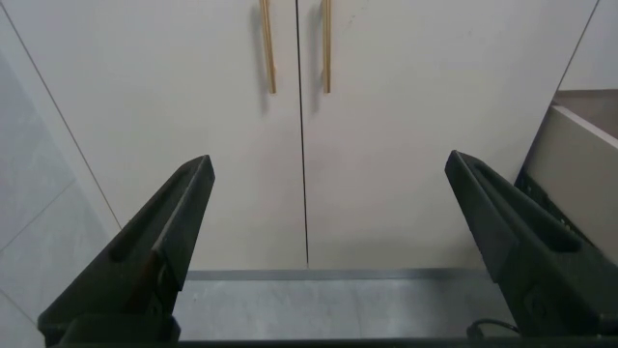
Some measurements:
At what distance from the camera does the closed cabinet doors at (406, 126) appear?
[A] 527 millimeters [B] 940 millimeters [C] 1675 millimeters
-> A
how far away is the point at (302, 162) from the camera in this shot
[A] 269 millimeters [B] 1224 millimeters [C] 126 millimeters [D] 574 millimeters
-> D
What's the as-the-crow-flies distance from the point at (462, 235) to the closed cabinet doors at (406, 126)?
[A] 203 millimeters [B] 329 millimeters
-> B
What's the depth of the point at (215, 55) in this frame?
[A] 452 millimeters [B] 225 millimeters
-> A
How far does the camera sit from the point at (583, 64)?
[A] 463 millimeters [B] 231 millimeters [C] 929 millimeters
-> A
